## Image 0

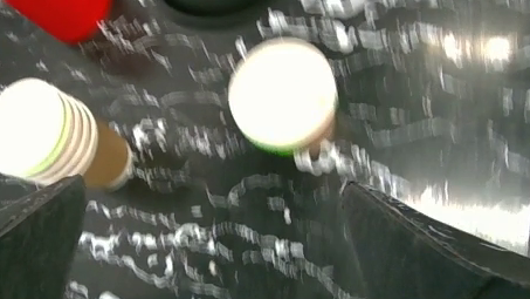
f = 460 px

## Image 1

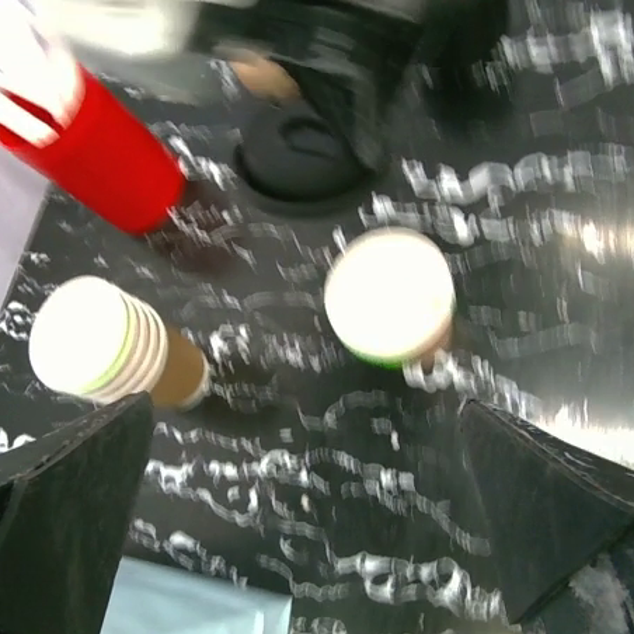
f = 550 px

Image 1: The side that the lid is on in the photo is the left.
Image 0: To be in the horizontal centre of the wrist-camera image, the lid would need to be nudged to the right.
